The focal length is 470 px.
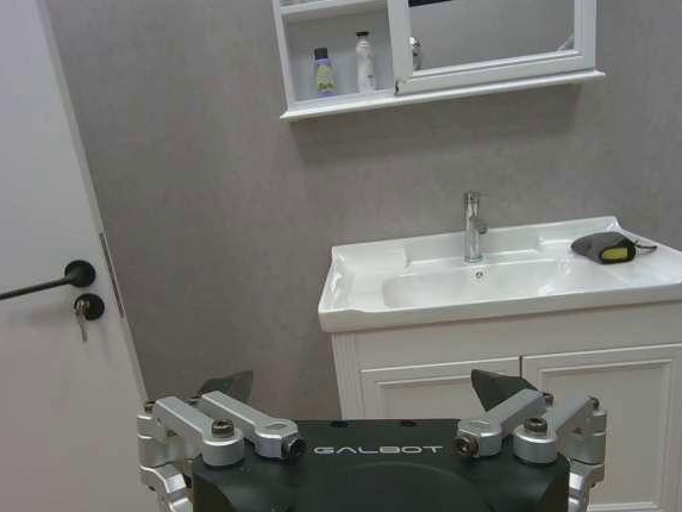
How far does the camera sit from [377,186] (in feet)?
4.39

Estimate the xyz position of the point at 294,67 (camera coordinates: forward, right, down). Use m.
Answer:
(1.269, -0.125, -0.506)

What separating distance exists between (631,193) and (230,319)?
1.23 metres

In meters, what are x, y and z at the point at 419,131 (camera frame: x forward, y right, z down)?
(1.294, 0.215, -0.340)

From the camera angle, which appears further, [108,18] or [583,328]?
[108,18]

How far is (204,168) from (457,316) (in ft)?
2.77

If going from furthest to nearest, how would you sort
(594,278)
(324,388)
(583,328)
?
(324,388) → (594,278) → (583,328)

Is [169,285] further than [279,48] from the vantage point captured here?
Yes

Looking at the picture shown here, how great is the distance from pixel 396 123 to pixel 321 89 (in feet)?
0.75

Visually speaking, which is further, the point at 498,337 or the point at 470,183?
the point at 470,183

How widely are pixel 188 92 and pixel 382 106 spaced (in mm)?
554

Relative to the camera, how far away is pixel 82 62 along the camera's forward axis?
129.8 centimetres

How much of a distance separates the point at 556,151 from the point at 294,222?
755mm

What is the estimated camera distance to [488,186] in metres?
1.31

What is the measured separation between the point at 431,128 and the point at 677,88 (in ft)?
2.12

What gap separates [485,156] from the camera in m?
1.30

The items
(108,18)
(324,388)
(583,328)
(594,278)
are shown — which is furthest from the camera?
(324,388)

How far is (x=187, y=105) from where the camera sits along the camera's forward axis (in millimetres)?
1312

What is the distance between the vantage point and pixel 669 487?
38.94 inches

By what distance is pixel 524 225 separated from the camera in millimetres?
1335

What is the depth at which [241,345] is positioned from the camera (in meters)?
1.49

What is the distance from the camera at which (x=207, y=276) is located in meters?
1.43

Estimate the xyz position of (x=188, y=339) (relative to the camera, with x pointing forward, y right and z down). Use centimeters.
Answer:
(149.0, -49.0, 27.0)
